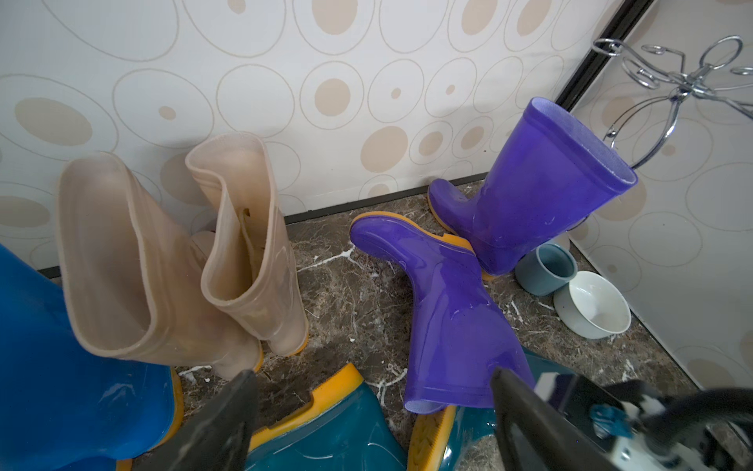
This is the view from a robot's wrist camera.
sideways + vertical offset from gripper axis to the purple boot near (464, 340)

It's 0.115 meters to the right and 0.175 meters down.

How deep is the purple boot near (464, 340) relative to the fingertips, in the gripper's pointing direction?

Around 0.179 meters to go.

